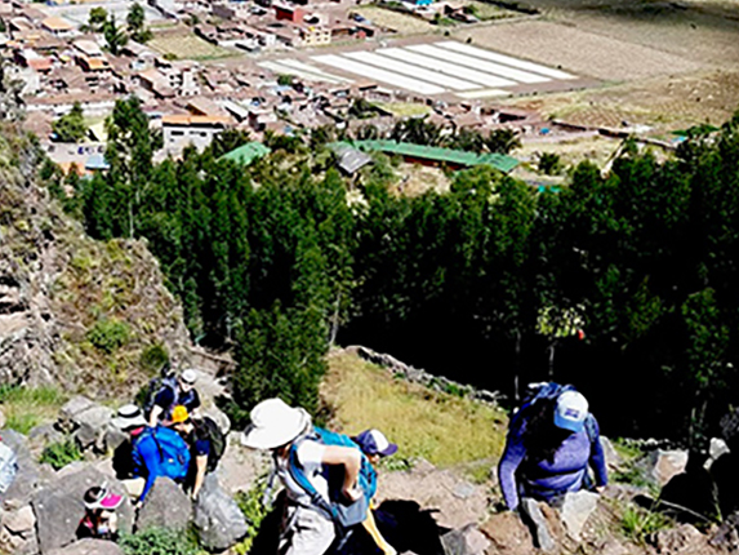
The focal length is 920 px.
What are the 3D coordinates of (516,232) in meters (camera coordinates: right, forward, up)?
(4.93, 30.93, 1.49)

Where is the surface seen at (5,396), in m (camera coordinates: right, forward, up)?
(-6.10, 15.41, -2.00)

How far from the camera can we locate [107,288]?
20455mm

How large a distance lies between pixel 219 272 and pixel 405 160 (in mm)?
28795

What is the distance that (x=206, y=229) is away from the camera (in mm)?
33860

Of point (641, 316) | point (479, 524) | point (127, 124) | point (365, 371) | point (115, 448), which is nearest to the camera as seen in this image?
point (479, 524)

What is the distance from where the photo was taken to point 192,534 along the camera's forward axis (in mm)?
8597

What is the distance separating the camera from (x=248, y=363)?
24585 mm

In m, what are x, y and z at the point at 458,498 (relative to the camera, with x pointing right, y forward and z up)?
(0.99, 10.27, -2.46)

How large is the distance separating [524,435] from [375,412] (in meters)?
18.4

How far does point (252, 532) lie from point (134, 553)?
110cm

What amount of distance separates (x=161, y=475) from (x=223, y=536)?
137 cm

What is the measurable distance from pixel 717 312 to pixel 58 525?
62.3ft

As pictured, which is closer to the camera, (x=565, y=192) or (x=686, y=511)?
(x=686, y=511)

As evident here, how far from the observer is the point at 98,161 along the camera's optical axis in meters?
56.8

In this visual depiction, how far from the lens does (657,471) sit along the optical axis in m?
11.5

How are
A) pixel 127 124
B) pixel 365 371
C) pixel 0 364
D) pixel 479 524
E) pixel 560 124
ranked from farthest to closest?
1. pixel 560 124
2. pixel 127 124
3. pixel 365 371
4. pixel 0 364
5. pixel 479 524

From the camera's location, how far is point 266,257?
33.6 metres

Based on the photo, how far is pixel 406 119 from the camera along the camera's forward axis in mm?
69961

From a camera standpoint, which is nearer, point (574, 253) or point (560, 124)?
point (574, 253)

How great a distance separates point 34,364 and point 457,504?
1012cm

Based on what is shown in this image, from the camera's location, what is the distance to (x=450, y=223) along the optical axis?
32.8m

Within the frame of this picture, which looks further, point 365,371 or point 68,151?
point 68,151
